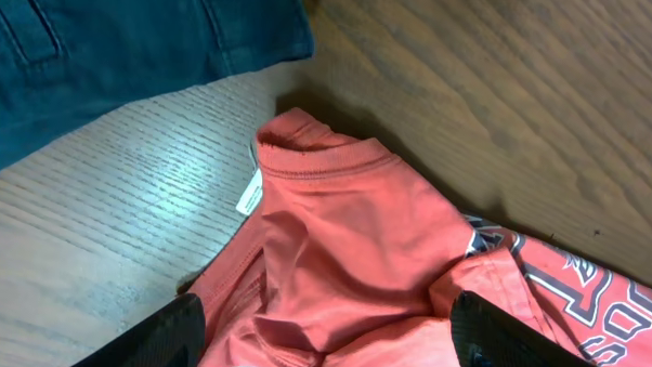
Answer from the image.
How far does the camera sit from the spot at pixel (553, 283)?
(1) 265 millimetres
(2) 401 millimetres
(1) 265 millimetres
In the actual world, the white neck label @ (248, 193) is how far from the spot at pixel (29, 60)?
(1) 225 millimetres
(2) 122 millimetres
(2) 122 millimetres
Estimate the camera's range to the white neck label @ (248, 193).
(1) 221 millimetres
(2) 367 millimetres
(1) 221 millimetres
The spot at pixel (431, 218) is how far from the spot at pixel (158, 177)?
(1) 295 millimetres
(2) 167 millimetres
(2) 167 millimetres
How much further from the lens than the spot at pixel (29, 60) is the spot at pixel (431, 218)?
(1) 88 millimetres
(2) 183 millimetres
(1) 88 millimetres
The spot at pixel (553, 283) from the spot at pixel (234, 253), distance?
(1) 110 millimetres
(2) 240 millimetres
(2) 240 millimetres
Compare the depth of the spot at pixel (353, 160) and the spot at pixel (464, 168); which is closer to the camera?
(1) the spot at pixel (464, 168)
(2) the spot at pixel (353, 160)
(2) the spot at pixel (353, 160)
